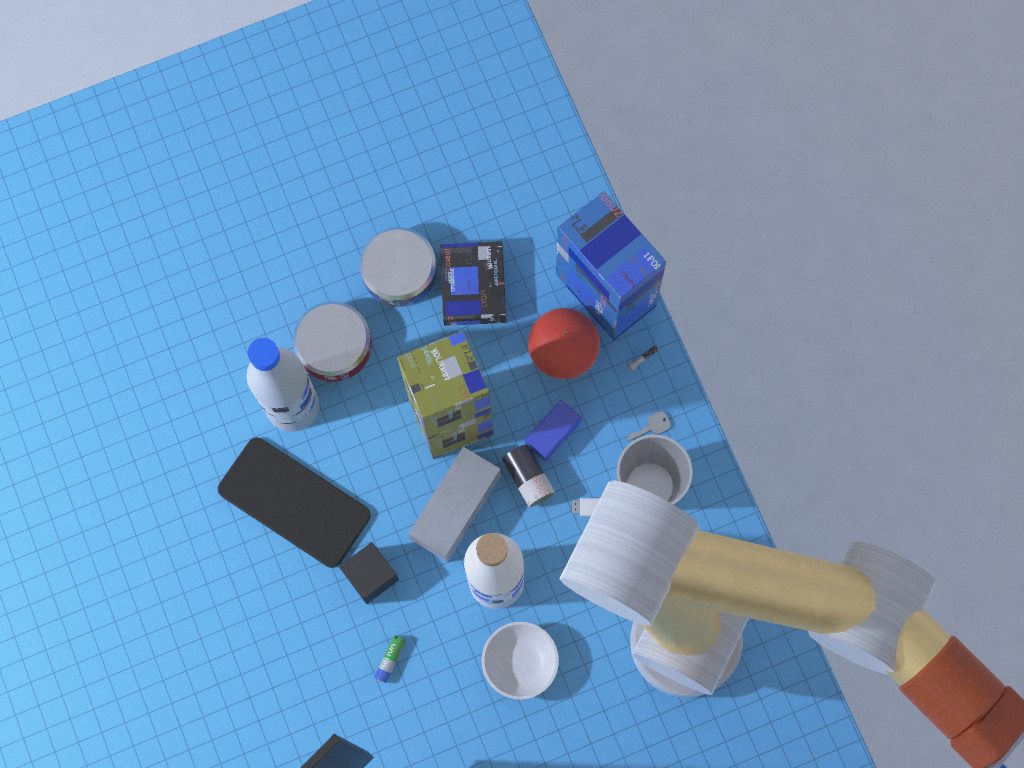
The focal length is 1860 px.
Q: Distance of the can at pixel (332, 341) relative to the point at (333, 13)?
[A] 0.61 meters
[B] 0.28 meters
[C] 0.41 meters
A: [C] 0.41 meters
Q: Compute the depth of the bottle at pixel (281, 386) in camera coordinates.
[A] 1.90 meters
[B] 3.93 meters
[C] 16.74 meters
[D] 8.11 meters
A: [A] 1.90 meters
Q: The point at (881, 164) is how far from the camera?
[A] 4.75 meters
[B] 2.91 meters
A: [B] 2.91 meters
Q: Tell me how far it is between the box at pixel (473, 283) and the bowl at pixel (520, 660).
[A] 0.42 meters
[B] 0.25 meters
A: [A] 0.42 meters
Q: Please determine how far apart the bottle at pixel (281, 386) and the point at (720, 525) are.
[A] 0.91 meters
[B] 0.50 meters
A: [B] 0.50 meters
Q: Is the separation between the point at (671, 297) and the camera under 3.9 meters?
[A] Yes
[B] No
A: [A] Yes
